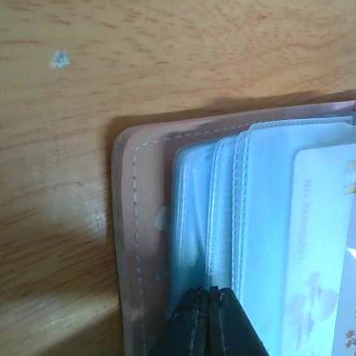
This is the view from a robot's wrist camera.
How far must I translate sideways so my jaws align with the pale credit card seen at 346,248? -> 0.048 m to the right
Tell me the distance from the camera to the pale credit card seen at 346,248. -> approx. 0.130 m
